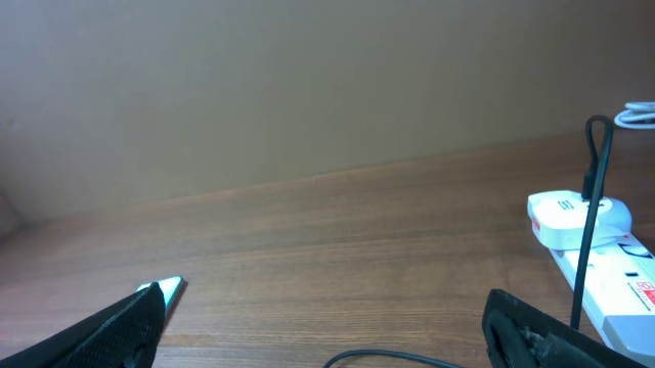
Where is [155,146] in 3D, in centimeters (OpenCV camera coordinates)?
(-35.7, -7.7, 69.7)

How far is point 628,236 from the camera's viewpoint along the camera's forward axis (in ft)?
0.993

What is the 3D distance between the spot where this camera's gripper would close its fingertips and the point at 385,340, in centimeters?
23.2

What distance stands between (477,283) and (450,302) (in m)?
0.035

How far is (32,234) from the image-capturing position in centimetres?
77.9

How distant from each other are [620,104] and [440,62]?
0.277 m

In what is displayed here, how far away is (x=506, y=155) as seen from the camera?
532 millimetres

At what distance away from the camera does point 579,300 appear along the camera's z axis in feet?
0.832

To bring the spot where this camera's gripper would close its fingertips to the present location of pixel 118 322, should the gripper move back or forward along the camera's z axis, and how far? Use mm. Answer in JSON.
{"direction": "back", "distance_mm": 21}

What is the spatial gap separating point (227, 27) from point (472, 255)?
0.510 metres

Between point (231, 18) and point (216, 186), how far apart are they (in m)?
0.336

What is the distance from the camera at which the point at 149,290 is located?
89 mm

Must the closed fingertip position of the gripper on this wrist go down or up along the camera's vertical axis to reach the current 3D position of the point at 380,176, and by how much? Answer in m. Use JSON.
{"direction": "up", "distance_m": 0.047}

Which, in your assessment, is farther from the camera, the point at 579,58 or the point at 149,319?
the point at 579,58

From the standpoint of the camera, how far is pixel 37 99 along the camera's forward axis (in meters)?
0.695

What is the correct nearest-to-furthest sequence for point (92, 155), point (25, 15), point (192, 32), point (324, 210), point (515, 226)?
point (515, 226) < point (324, 210) < point (192, 32) < point (25, 15) < point (92, 155)

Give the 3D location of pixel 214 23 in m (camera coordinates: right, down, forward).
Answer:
(-0.185, -0.271, 0.557)

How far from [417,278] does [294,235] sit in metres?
0.196

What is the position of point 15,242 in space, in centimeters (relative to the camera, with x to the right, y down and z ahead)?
(-71.1, 13.7, 75.8)

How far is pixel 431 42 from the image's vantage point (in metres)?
0.511

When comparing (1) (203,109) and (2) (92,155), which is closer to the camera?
(1) (203,109)

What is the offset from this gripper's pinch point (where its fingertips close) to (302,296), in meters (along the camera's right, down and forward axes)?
(-0.024, 0.092, 0.274)

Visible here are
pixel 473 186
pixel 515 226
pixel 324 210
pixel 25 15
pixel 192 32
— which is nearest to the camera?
pixel 515 226

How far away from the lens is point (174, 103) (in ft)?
2.107

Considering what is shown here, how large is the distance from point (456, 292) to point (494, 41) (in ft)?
1.264

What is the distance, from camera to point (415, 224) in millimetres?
433

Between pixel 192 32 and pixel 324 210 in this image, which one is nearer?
pixel 324 210
